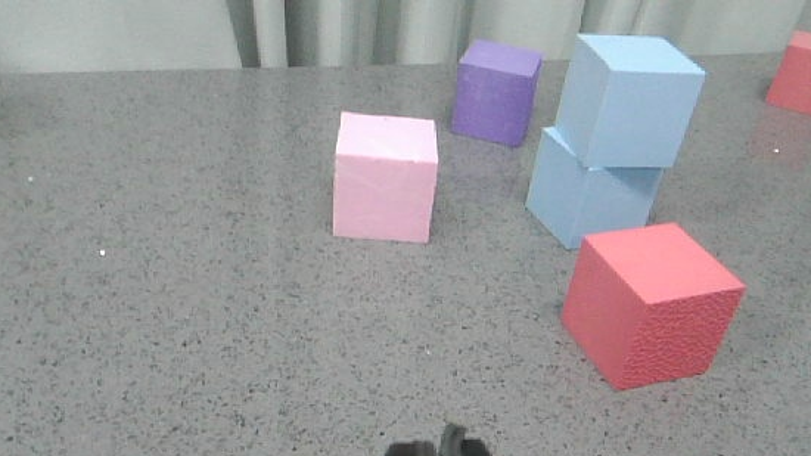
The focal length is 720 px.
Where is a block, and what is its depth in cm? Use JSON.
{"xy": [651, 303], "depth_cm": 34.7}
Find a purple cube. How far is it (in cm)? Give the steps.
Position in the image: (497, 74)
Endpoints: (484, 139), (504, 44)
Apparent span = √((504 − 484)² + (139 − 44)²) = 97 px
Physical span ≈ 8.0 cm
Depth = focal length × physical span ÷ apparent span = 720 × 8.0 ÷ 97 = 59.4 cm
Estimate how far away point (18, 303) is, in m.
0.386
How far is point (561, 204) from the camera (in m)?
0.482
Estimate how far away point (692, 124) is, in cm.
67.4
